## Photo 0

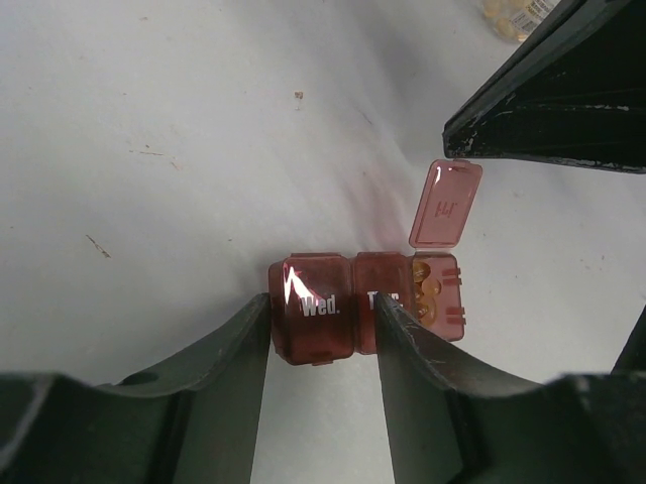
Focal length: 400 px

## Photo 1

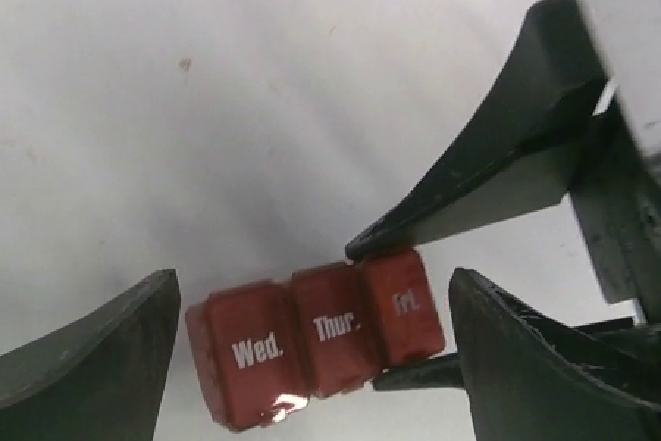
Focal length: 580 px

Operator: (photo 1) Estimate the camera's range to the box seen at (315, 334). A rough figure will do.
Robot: About 7 inches.
